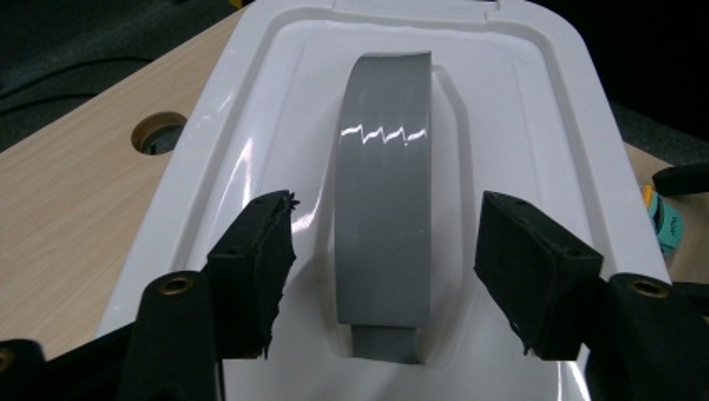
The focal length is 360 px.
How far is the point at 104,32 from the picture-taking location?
1.392 metres

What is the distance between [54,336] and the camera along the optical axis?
0.750 feet

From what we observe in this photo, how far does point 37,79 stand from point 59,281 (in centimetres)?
144.0

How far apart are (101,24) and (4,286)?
1594 millimetres

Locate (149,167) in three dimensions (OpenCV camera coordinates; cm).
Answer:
(-16.8, -2.7, 29.5)

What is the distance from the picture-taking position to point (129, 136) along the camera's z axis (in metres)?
0.312

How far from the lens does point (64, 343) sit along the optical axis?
0.226 meters

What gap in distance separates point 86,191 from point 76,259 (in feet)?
0.193

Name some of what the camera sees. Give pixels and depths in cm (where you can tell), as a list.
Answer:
- taxi [661, 221]: 24.9 cm
- grey arched handle [383, 208]

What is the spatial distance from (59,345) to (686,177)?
1.462 feet

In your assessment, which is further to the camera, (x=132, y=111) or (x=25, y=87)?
(x=25, y=87)

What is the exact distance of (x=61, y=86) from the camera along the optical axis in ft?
4.070

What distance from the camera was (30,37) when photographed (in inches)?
54.25

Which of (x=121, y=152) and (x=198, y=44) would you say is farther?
(x=198, y=44)

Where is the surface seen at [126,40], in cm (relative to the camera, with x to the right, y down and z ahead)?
(-86.6, -60.7, 136.4)

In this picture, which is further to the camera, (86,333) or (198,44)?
(198,44)

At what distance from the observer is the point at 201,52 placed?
0.368 metres

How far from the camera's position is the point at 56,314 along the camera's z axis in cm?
23.5
